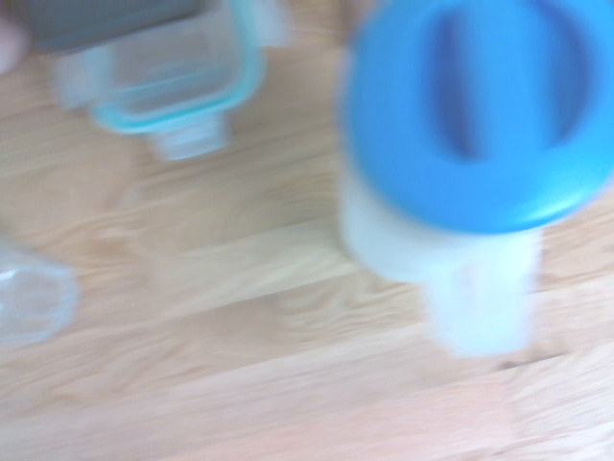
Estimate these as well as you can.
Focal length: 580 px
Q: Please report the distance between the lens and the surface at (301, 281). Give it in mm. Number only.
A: 475
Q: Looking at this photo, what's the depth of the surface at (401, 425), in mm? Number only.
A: 455
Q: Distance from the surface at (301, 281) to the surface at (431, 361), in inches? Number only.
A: 5
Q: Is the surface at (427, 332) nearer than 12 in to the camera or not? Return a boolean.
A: false
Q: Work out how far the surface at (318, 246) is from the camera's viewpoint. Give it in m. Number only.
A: 0.48
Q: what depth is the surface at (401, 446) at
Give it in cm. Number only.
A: 45
